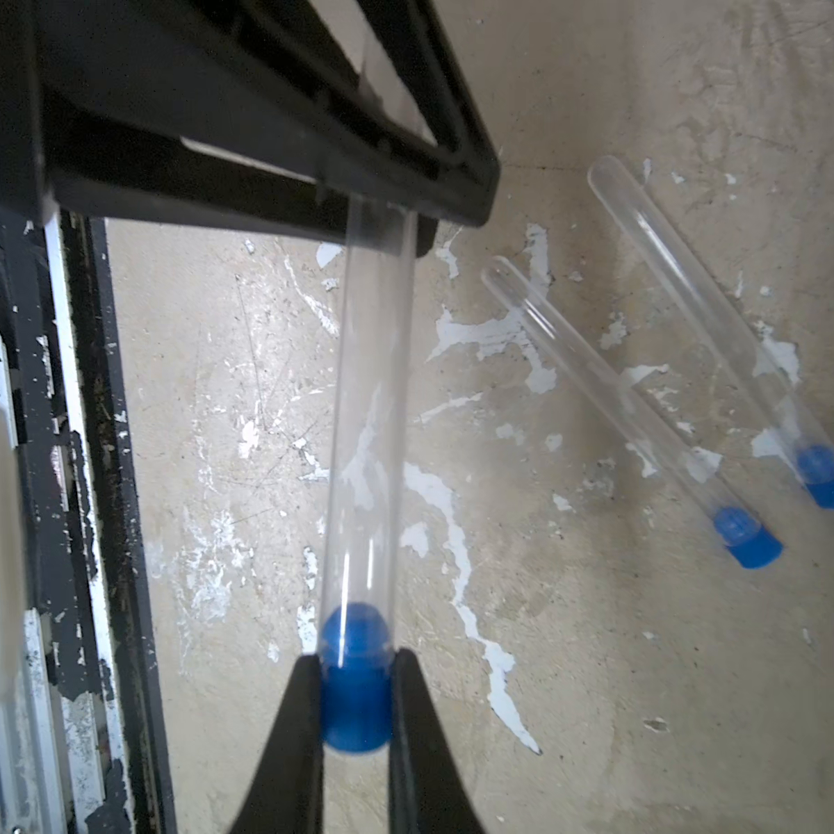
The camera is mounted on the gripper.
What's the horizontal offset of the test tube at [830, 479] from the tool tip in this view?
[a] 18.6 centimetres left
[b] 18.6 centimetres right
-> [b]
How far is it from the fingertips to the blue stopper at [358, 696]?
[a] 3.0 centimetres
[b] 1.5 centimetres
-> [b]
